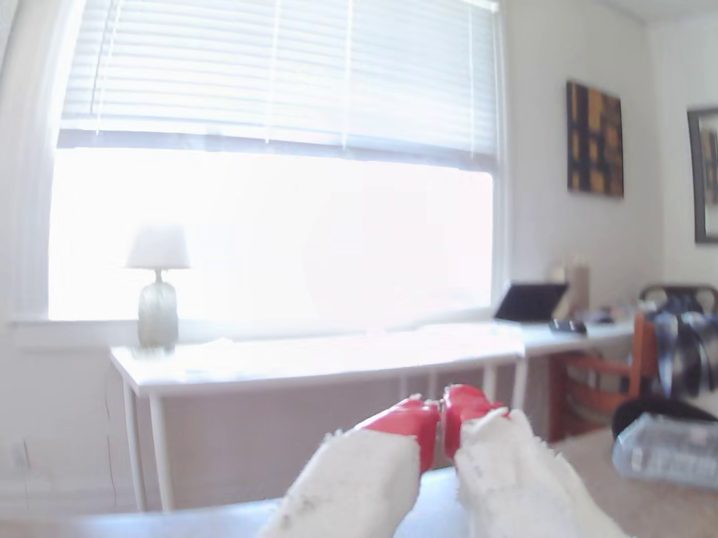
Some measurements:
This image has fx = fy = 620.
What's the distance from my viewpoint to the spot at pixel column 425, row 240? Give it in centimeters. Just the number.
225.2

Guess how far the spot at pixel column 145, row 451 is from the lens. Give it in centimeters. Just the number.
172.6

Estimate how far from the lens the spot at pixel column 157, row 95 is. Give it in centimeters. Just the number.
178.1

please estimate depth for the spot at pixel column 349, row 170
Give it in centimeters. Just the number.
210.5

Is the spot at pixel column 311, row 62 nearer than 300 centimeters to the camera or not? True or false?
true

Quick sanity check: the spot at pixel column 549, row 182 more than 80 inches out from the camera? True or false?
true

